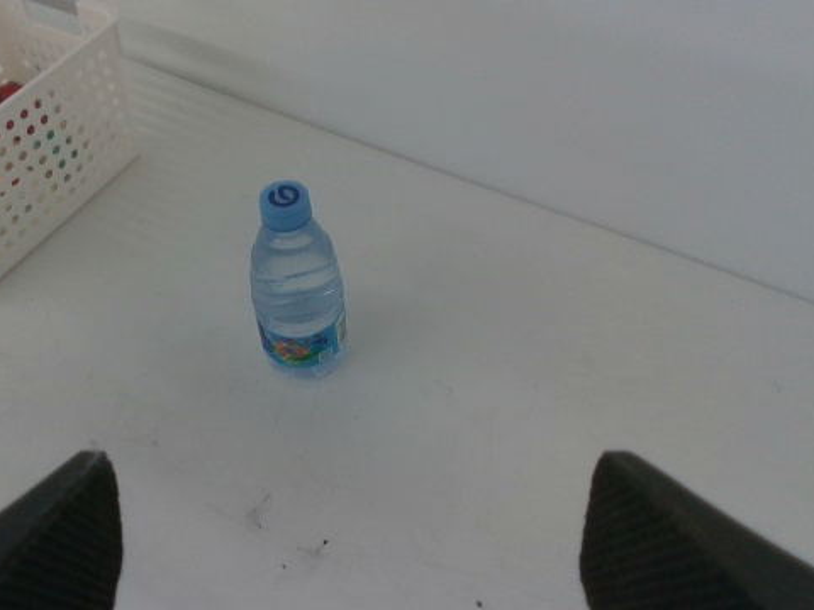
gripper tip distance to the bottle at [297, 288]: 39.0 centimeters
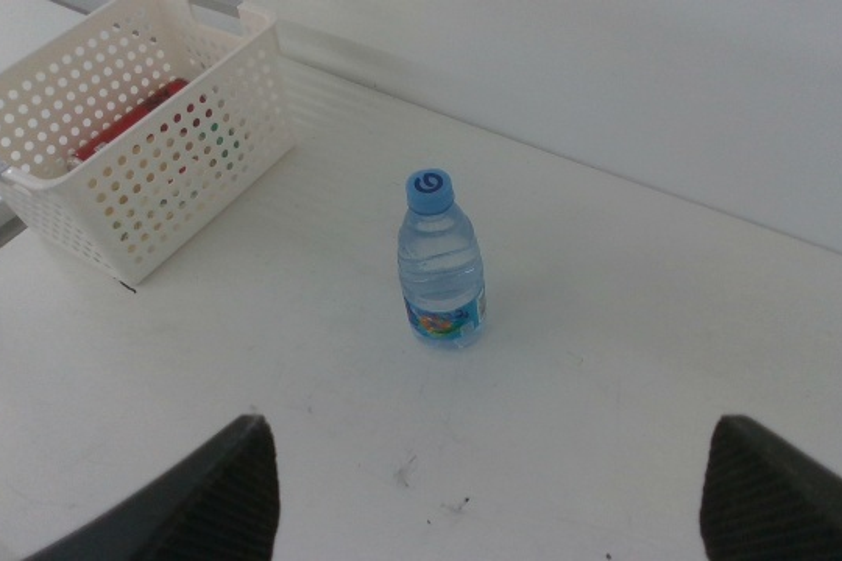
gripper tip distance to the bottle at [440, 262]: 38.7 centimeters
